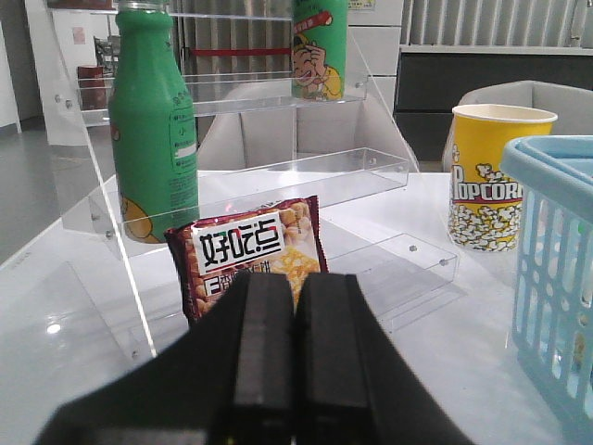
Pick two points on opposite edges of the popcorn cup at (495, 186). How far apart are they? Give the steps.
Physical size ≈ 19.4 cm
Endpoints: (488, 250), (506, 105)
Size in pixels = √((506 − 488)² + (250 − 105)²) = 146 px
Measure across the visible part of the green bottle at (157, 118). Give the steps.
Physical size ≈ 6.5 cm
Endpoints: (109, 125), (194, 114)
Size in pixels = √((194 − 109)² + (125 − 114)²) = 86 px
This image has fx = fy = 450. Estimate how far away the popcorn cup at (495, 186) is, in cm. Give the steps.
Depth = focal length × physical size ÷ size in pixels = 450 × 19.4 ÷ 146 = 59.8 cm
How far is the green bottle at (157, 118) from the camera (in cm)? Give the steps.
Depth = focal length × physical size ÷ size in pixels = 450 × 6.5 ÷ 86 = 34.0 cm
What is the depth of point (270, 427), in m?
0.07
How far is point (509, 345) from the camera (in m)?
0.42
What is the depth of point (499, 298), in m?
0.49
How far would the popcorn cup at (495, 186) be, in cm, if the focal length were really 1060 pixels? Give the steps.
Depth = focal length × physical size ÷ size in pixels = 1060 × 19.4 ÷ 146 = 140.8 cm
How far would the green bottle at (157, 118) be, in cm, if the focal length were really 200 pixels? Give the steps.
Depth = focal length × physical size ÷ size in pixels = 200 × 6.5 ÷ 86 = 15.1 cm
